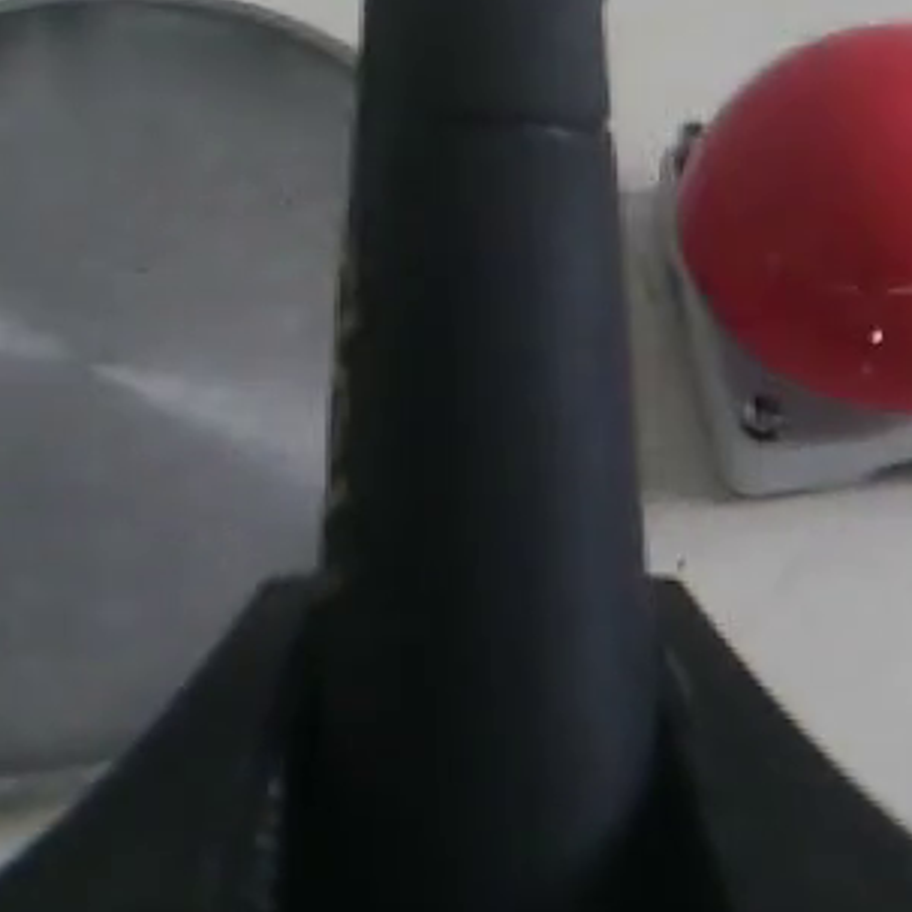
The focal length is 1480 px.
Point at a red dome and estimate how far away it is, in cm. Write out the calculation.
Location: (904, 200)
Edges: (899, 25), (899, 410)
Size in the image = 410 - 25 = 385 px
Actual size ≈ 8.1 cm
Depth = focal length * actual size / size in the image = 1480 * 8.1 / 385 = 31.1 cm
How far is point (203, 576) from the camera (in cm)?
32.0
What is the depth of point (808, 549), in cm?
32.5
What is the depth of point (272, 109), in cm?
37.9
